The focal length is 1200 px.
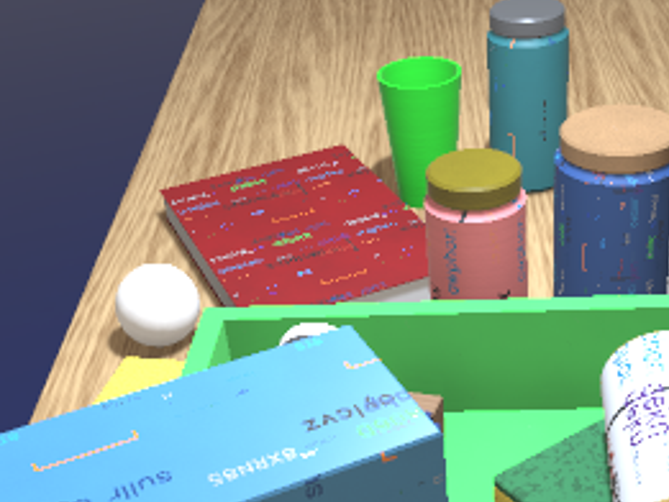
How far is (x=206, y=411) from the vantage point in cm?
29.3

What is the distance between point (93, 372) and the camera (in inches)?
32.35

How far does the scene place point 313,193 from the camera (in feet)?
3.174

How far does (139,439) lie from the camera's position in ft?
0.937

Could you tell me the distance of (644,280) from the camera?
0.765 m

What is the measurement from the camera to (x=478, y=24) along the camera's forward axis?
1.346 m

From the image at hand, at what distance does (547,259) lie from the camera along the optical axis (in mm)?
891
